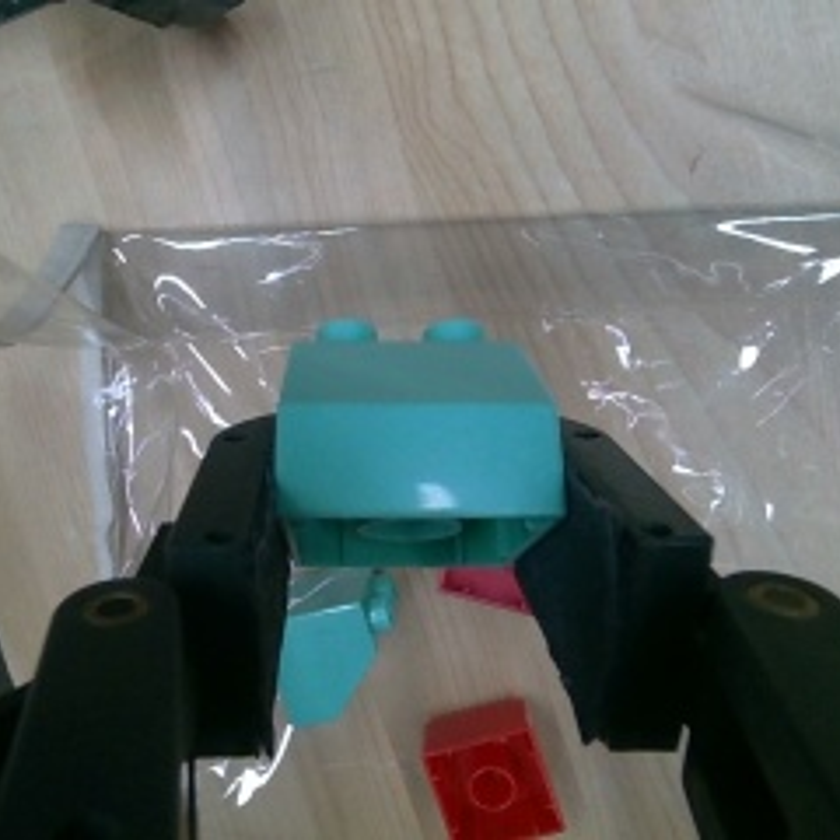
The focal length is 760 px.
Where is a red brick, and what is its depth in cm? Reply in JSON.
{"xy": [495, 771], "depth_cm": 20.9}
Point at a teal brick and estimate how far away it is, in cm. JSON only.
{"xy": [414, 449], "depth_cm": 8.9}
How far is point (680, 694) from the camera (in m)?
0.076
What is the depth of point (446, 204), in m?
0.215
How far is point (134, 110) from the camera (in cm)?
22.5
